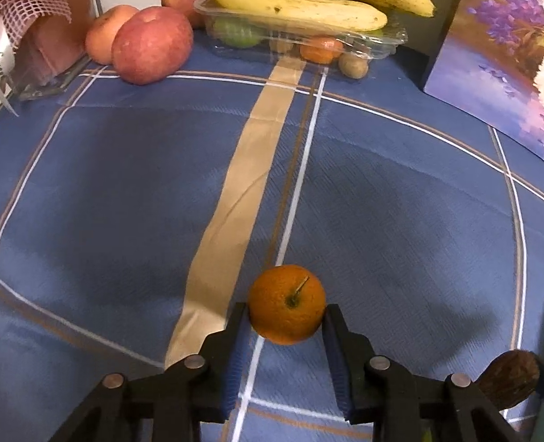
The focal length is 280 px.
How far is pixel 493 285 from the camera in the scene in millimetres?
146

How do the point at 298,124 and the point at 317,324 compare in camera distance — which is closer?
the point at 317,324

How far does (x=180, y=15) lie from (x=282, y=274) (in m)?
0.231

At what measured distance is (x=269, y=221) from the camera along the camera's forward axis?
156 millimetres

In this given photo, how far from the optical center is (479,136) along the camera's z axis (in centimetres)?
20.4

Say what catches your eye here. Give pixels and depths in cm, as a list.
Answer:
- table (100,201): 15.8 cm

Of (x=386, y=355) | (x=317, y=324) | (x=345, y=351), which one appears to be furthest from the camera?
(x=386, y=355)

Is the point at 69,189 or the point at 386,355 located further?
the point at 69,189

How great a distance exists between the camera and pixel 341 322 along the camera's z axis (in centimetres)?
9.4

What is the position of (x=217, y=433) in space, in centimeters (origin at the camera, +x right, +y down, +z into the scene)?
(-3.0, 11.0, 10.9)

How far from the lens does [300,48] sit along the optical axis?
0.215 m

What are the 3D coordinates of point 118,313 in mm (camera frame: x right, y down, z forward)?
(-87, 50, 130)

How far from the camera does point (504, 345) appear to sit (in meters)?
0.129

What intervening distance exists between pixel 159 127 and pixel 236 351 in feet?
0.549

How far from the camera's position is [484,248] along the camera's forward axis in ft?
0.513

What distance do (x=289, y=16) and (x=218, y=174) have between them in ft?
0.460

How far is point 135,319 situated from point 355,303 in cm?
12.2

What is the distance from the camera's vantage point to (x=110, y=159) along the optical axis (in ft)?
0.563
